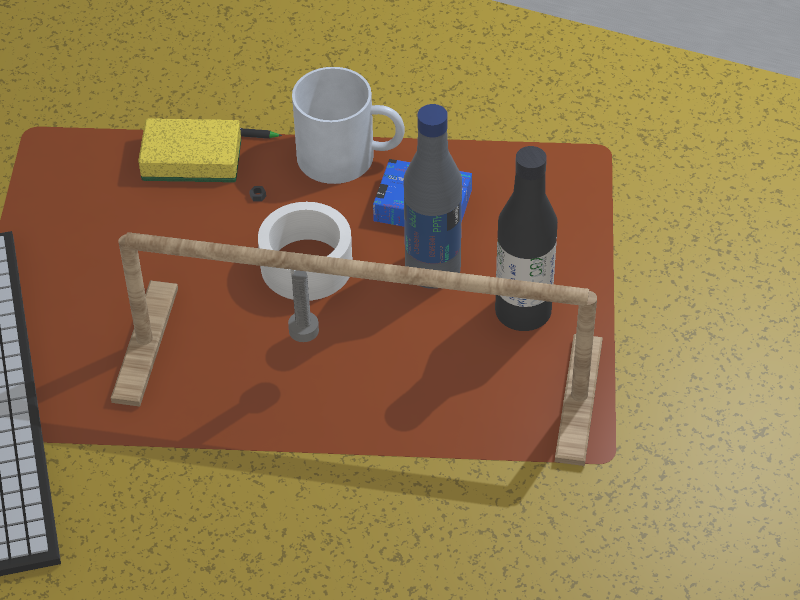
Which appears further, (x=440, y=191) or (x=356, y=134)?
(x=356, y=134)

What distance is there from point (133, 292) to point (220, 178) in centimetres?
26.7

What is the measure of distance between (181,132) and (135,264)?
30.7 cm

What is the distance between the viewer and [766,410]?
2.03 m

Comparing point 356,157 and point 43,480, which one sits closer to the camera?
point 43,480

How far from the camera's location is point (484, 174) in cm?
224.3

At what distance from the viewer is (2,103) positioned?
2.33 meters

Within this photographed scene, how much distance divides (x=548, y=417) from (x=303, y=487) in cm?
26.0

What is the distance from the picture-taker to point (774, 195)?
2.22 metres

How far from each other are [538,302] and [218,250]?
0.34 metres

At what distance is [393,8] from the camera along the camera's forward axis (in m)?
2.42

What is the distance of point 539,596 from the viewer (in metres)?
1.89

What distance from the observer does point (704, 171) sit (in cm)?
224.2

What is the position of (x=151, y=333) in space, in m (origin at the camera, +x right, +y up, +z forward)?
(-0.258, -0.035, 2.073)

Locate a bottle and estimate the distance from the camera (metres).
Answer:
(433,198), 2.029 metres

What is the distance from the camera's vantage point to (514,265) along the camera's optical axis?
202.1cm

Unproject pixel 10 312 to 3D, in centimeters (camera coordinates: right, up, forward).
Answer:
(-41.0, -1.3, 210.1)
